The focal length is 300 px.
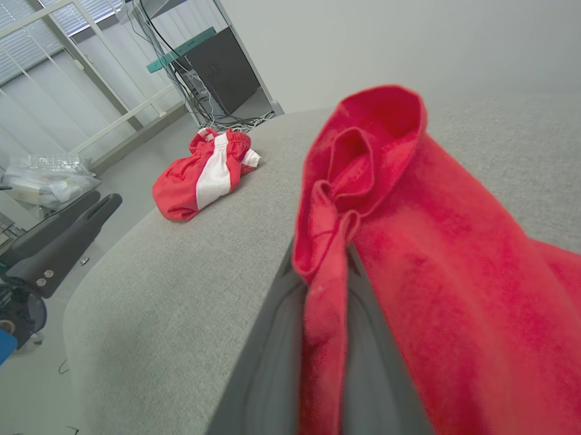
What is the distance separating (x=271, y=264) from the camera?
247 millimetres

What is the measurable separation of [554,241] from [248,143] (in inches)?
14.17

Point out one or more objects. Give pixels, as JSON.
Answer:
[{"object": "jersey", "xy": [357, 182]}]

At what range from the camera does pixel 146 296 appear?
1.039 ft

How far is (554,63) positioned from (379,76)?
0.357m

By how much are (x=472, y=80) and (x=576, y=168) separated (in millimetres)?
471

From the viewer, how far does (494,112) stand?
27.1 cm

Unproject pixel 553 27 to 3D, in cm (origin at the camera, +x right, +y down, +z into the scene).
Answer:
(41.0, -30.0, 39.9)

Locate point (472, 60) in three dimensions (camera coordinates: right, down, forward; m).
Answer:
(0.346, -0.302, 0.518)

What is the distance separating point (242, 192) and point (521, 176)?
28.8 centimetres

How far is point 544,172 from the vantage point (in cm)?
18.5

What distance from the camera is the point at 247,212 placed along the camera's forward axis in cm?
33.1

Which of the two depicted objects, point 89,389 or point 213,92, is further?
point 213,92

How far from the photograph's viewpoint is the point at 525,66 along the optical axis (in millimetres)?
462

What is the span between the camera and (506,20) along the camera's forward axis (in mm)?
440

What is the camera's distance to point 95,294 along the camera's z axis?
0.384 m

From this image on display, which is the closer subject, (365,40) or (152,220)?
(152,220)

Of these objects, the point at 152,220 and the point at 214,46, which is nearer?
the point at 152,220
